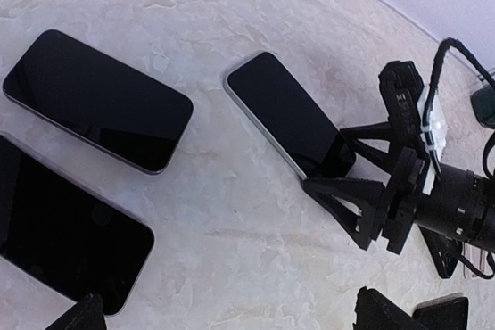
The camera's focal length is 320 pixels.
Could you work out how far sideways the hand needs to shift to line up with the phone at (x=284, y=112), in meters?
0.054 m right
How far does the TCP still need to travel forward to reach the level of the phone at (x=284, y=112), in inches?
8.5 in
